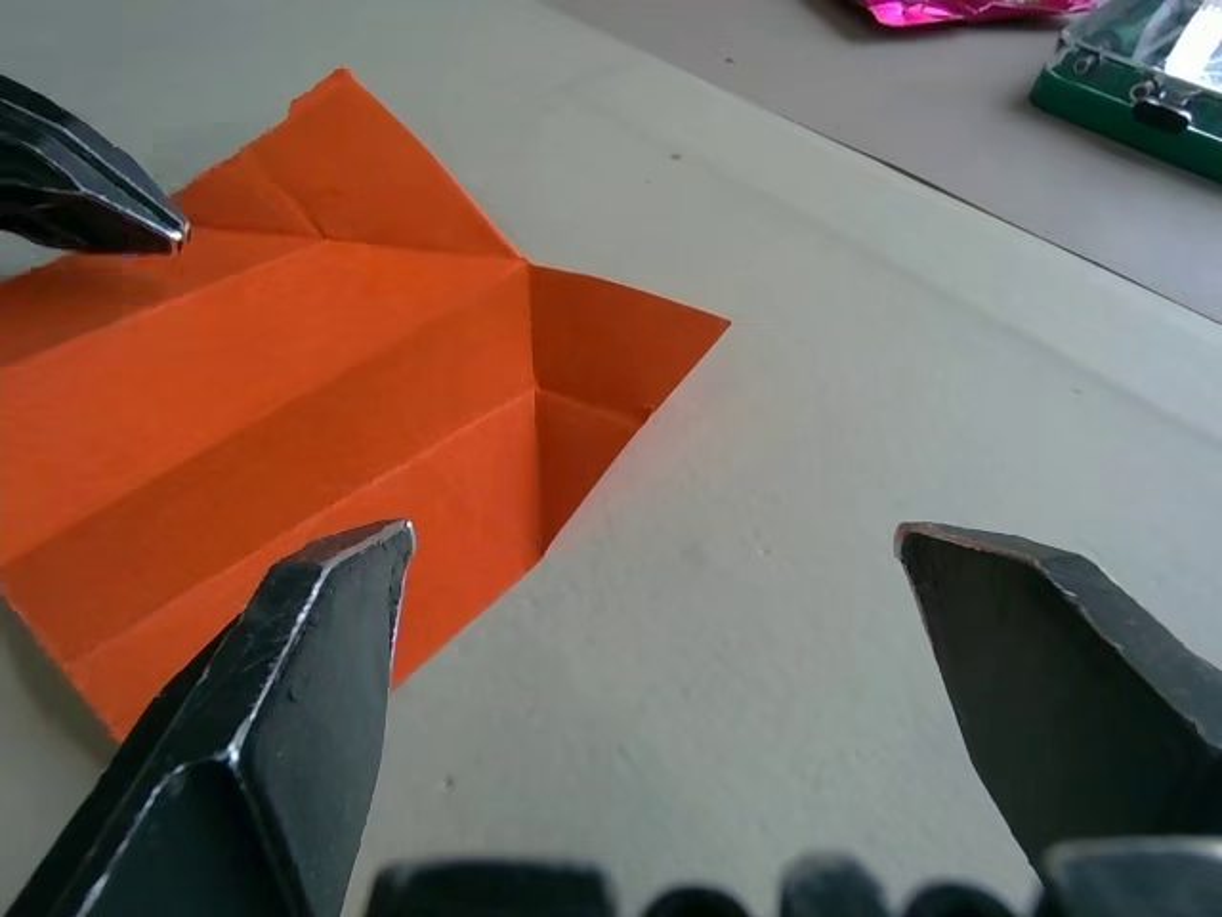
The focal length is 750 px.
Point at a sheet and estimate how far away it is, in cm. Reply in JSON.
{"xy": [342, 381], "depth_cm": 18.4}
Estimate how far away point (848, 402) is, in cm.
18.5
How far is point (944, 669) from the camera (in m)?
0.095
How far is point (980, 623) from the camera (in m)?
0.085
